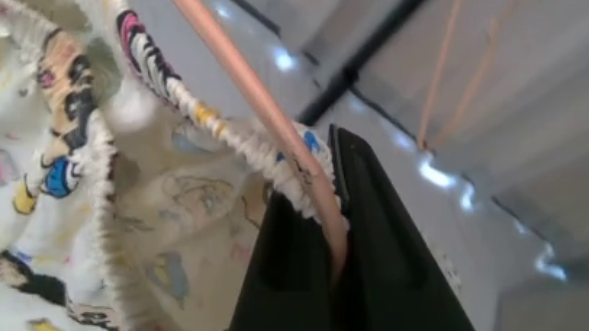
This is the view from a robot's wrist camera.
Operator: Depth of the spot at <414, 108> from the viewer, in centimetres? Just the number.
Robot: 155.3
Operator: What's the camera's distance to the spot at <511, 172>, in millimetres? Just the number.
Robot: 1542
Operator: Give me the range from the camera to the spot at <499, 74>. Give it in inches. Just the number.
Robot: 52.8
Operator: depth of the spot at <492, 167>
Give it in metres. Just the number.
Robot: 1.575
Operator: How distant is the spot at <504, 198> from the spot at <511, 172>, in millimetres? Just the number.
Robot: 164
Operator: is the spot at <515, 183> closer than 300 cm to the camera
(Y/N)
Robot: Y
